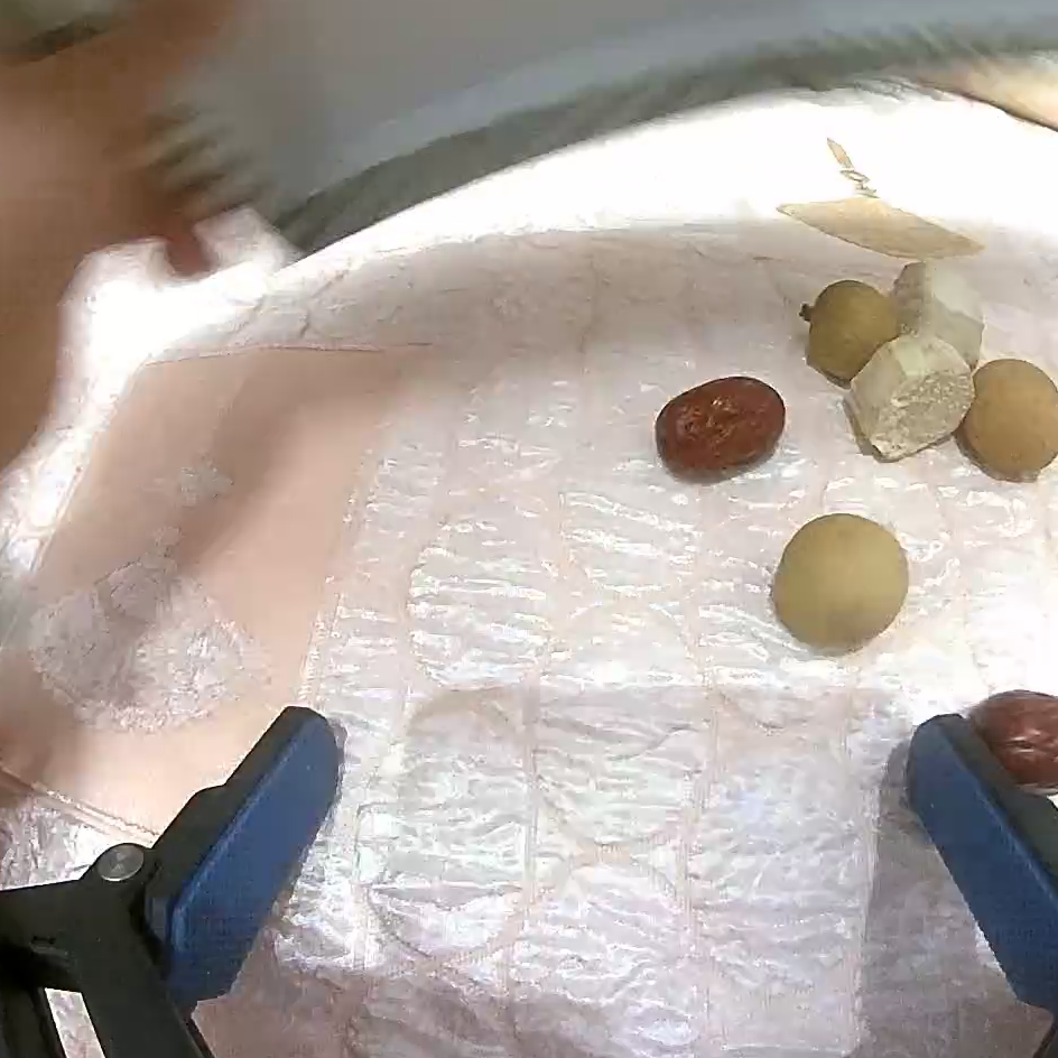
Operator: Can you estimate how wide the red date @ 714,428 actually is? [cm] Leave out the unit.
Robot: 1.9
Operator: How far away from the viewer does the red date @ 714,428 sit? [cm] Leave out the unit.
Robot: 13.9
